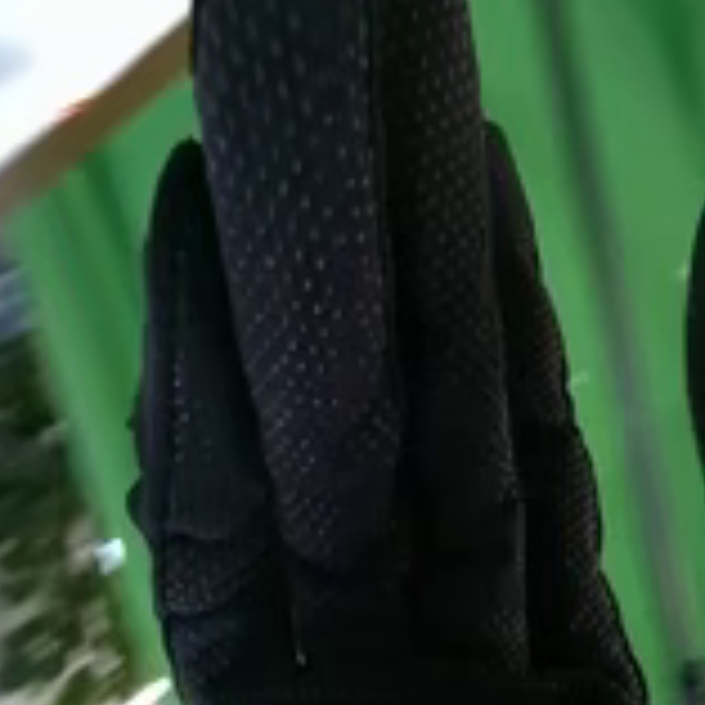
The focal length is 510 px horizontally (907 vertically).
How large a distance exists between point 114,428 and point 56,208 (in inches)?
12.97

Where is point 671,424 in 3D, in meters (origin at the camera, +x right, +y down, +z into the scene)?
(0.769, 0.096, 1.136)

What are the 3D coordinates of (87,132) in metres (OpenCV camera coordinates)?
(-0.203, -0.095, 0.422)

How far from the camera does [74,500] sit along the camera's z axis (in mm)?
2750

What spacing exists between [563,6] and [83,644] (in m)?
2.994

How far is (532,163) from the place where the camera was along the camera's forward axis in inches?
45.16

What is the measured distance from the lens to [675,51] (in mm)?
1080

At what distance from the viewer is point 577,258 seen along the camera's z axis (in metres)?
1.147

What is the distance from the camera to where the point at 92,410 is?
4.446 feet

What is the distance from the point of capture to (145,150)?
1.336 metres

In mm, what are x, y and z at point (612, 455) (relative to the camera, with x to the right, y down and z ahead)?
(640, 142, 1175)

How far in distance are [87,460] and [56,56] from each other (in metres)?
1.159

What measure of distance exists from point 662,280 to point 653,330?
69 mm

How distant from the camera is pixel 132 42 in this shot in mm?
364

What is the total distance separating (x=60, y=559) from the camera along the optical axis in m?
2.729

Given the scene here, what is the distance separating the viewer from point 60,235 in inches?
52.76

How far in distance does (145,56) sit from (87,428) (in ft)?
3.697

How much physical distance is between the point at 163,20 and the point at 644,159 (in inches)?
43.90
